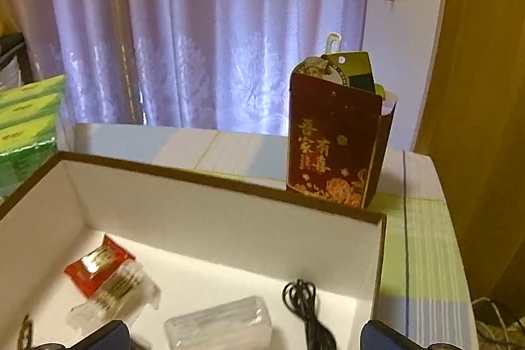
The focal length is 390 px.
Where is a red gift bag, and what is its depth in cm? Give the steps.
Position in the image: (334, 141)
Edge pixels: (289, 130), (384, 153)
Size in the image = √((384 − 289)² + (153 − 130)²) = 98 px
Actual size ≈ 11.0 cm
Depth = focal length × actual size ÷ size in the image = 390 × 11.0 ÷ 98 = 43.8 cm
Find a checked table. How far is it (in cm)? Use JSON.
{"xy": [426, 224], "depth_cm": 45.5}
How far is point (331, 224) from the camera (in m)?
0.326
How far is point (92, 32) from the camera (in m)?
1.272
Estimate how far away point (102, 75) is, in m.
1.399
